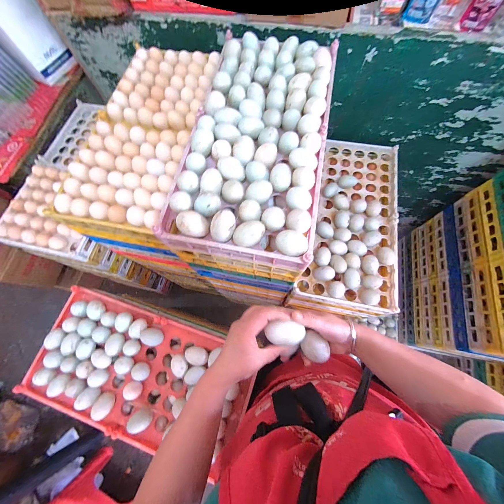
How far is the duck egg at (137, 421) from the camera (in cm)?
54.9
